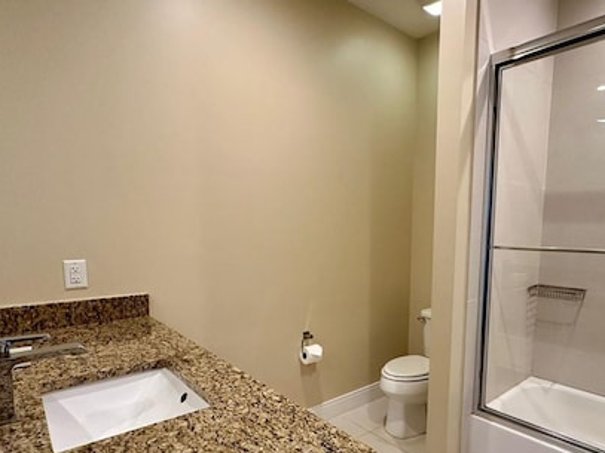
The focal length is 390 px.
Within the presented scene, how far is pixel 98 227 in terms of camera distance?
5.63 ft

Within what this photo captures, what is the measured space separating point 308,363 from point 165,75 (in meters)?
1.59

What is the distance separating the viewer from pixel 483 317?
1699mm

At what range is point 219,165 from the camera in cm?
199

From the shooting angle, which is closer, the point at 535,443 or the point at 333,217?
the point at 535,443

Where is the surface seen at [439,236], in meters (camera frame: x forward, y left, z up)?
(1.66, -0.61, -0.05)

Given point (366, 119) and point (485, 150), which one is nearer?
point (485, 150)

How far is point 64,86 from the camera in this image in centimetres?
167

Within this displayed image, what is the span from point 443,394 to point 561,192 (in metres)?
1.35

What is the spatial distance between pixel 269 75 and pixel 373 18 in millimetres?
890

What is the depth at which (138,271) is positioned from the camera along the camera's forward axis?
1.79 metres

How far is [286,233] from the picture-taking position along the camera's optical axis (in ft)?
7.26

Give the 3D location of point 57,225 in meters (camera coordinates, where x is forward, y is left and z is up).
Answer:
(1.64, 0.87, -0.01)

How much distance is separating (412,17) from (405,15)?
50mm

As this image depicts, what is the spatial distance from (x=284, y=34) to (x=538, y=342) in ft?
7.29

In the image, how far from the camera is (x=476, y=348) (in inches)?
66.4

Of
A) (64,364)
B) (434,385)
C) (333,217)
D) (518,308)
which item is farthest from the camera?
(333,217)

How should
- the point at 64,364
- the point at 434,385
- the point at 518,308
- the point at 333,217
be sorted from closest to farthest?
1. the point at 64,364
2. the point at 434,385
3. the point at 518,308
4. the point at 333,217

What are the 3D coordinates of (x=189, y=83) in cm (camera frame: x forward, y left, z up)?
(193, 46, 60)

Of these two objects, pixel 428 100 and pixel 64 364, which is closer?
pixel 64 364

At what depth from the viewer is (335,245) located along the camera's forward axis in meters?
2.40

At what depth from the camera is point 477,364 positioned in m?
1.69

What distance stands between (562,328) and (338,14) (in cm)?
222
